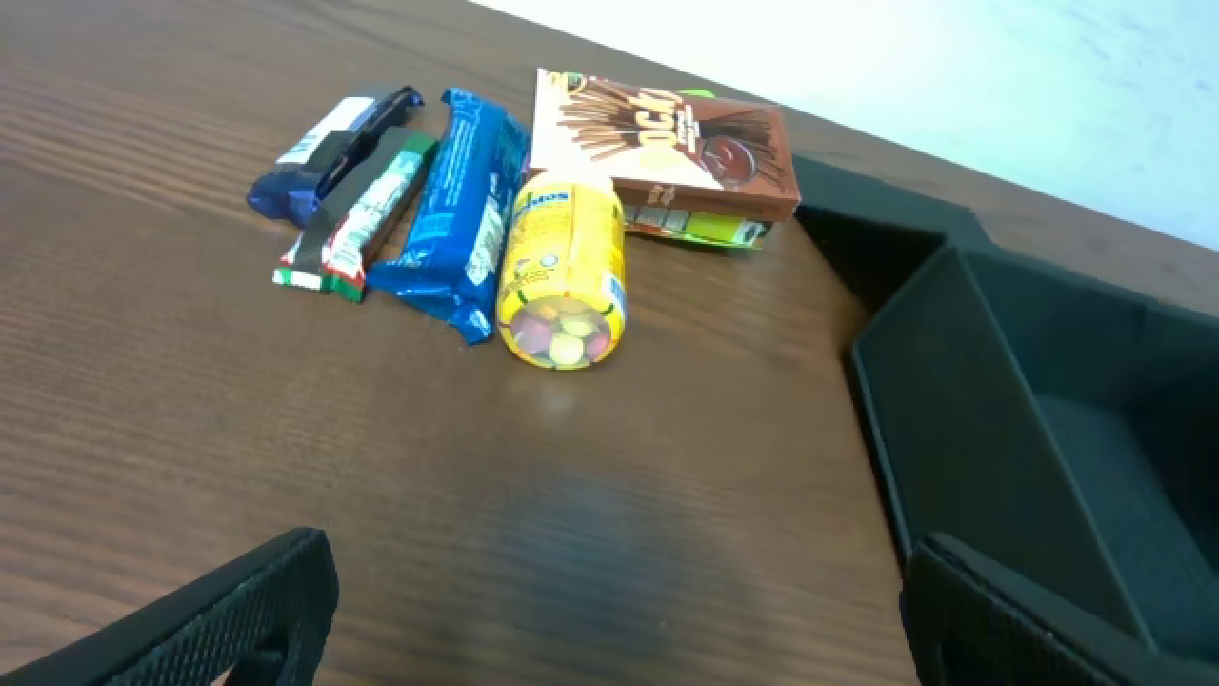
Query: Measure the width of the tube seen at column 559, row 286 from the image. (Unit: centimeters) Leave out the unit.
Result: 5.3
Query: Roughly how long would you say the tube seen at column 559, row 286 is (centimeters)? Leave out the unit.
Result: 9.8
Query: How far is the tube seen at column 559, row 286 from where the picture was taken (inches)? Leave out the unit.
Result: 10.0
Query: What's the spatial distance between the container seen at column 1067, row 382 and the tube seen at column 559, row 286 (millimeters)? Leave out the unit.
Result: 311
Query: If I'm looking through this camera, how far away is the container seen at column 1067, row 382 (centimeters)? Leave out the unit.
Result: 36.0
